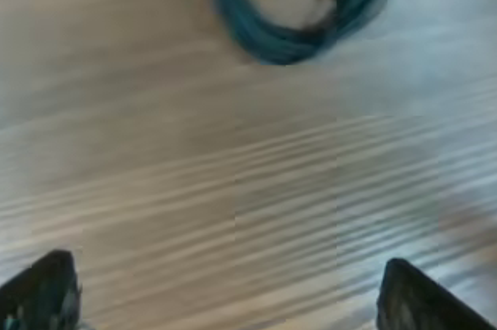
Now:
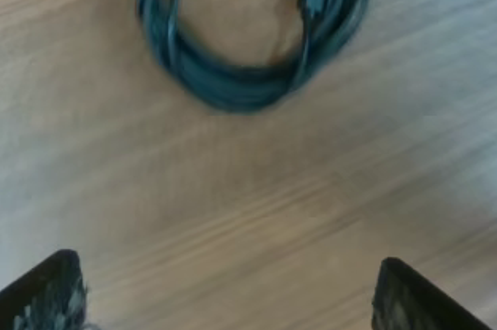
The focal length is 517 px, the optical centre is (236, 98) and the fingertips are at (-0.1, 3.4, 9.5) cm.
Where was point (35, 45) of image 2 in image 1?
out of view
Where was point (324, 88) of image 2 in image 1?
[338, 59]
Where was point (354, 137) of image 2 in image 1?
[358, 104]
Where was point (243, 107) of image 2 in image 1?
[273, 60]
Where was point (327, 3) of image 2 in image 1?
out of view
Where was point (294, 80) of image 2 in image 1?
[321, 46]
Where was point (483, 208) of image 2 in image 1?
[445, 188]
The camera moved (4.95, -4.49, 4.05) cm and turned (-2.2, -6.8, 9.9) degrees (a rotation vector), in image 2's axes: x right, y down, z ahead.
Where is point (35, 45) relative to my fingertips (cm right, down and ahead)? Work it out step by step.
Same point in image 1: out of view, so can't triangulate
Estimated depth ≈ 23.9 cm
Right of the camera = (x − centre x) × depth ÷ focal length = (35 − 236) × 23.9 ÷ 517 = -9.3 cm
Down from the camera = (y − centre y) × depth ÷ focal length = (45 − 98) × 23.9 ÷ 517 = -2.5 cm
Offset = (right, down, depth) − fingertips = (-9.3, -2.5, 23.9) − (-0.1, 3.4, 9.5) = (-9.2, -5.9, 14.4) cm
Would the fingertips close on that exact spot? no
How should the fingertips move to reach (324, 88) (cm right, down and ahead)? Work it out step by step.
Same point in image 1: (338, 59)
Lens distortion: small
Corrected for the turn = (338, 59) rotated by (2.2, 6.8, -9.9) degrees = (393, 15)
Shift in y = 15 − 88 = -73 px
Pixels from centre = 15 − 98 = -83 px
Depth = (focal length × move down − pixels from centre × move ahead) ÷ shift = (517 × (-4.49) − (-83) × 4.05) ÷ (-73) = (-2321.33 − (-336.15)) ÷ (-73) = -1985.18 ÷ (-73) = 27.2 cm
Right of the camera = (x − centre x) × depth ÷ focal length = (324 − 236) × 27.2 ÷ 517 = 4.6 cm
Down from the camera = (y − centre y) × depth ÷ focal length = (88 − 98) × 27.2 ÷ 517 = -0.5 cm
Offset = (right, down, depth) − fingertips = (4.6, -0.5, 27.2) − (-0.1, 3.4, 9.5) = (4.7, -3.9, 17.7) cm
Would the fingertips close on that exact spot? no
